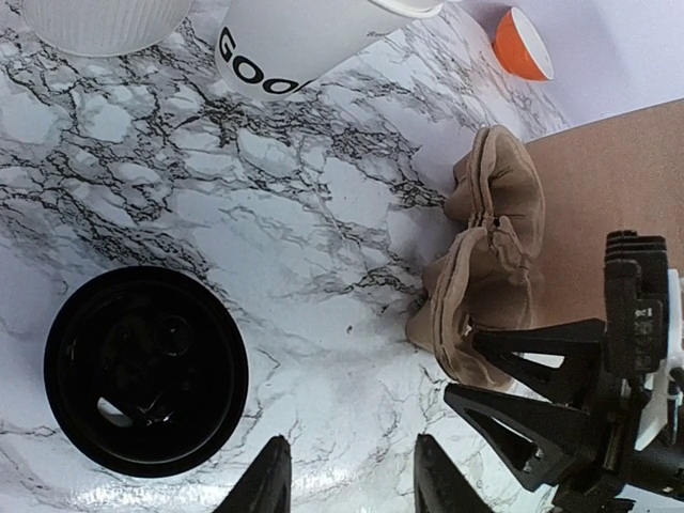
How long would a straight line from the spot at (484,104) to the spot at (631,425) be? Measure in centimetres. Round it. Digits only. 36
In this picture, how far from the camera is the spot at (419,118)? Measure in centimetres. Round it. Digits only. 29
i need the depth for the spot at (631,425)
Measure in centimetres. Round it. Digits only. 12
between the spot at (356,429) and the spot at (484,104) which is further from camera spot at (484,104)
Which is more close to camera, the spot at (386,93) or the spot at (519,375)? spot at (519,375)
